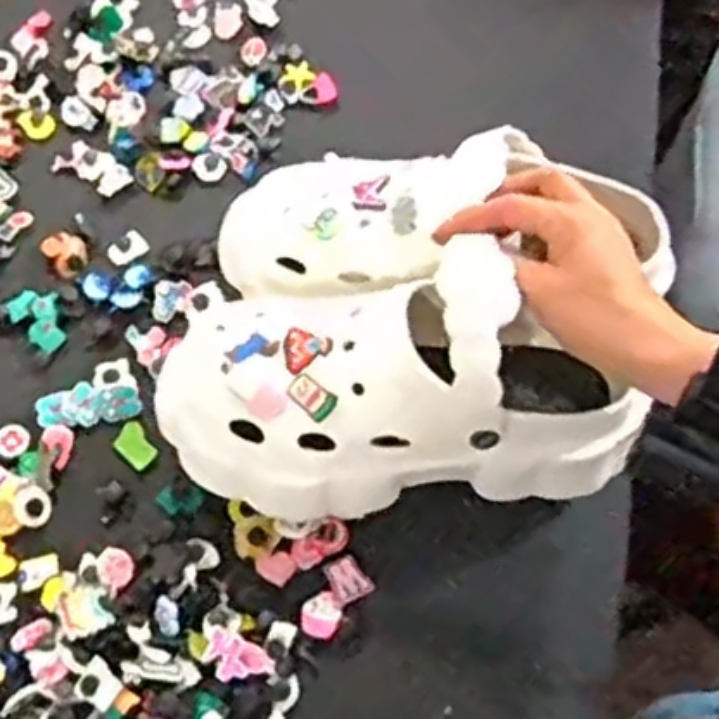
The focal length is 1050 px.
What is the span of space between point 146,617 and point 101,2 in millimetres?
490

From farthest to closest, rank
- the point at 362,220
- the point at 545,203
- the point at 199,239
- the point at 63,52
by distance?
the point at 63,52, the point at 199,239, the point at 362,220, the point at 545,203

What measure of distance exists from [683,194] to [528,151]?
414 millimetres

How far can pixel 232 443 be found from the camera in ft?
1.928

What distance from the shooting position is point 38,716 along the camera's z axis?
574 mm

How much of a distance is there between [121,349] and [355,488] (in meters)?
0.199

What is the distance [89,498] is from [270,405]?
0.146 m

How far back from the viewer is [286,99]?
78.2 centimetres

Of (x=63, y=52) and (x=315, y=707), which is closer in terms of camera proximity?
(x=315, y=707)

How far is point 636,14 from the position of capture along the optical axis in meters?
0.898

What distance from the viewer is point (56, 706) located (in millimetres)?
576

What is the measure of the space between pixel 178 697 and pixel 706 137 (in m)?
0.715

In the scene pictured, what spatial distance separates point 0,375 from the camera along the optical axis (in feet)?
2.231

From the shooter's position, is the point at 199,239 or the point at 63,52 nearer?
the point at 199,239

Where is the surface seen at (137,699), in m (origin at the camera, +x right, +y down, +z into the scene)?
(-0.124, 0.190, 0.574)

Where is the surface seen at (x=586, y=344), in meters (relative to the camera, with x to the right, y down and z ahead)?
(0.111, -0.007, 0.532)

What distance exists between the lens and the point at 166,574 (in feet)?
2.008

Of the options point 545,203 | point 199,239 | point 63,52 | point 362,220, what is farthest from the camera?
point 63,52

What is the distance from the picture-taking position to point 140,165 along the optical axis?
75.4 cm

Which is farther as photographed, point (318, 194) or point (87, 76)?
point (87, 76)

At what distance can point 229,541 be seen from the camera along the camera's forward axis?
625 mm

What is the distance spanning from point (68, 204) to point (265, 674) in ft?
1.189

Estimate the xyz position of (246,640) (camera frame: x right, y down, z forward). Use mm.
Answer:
(-65, 160, 591)
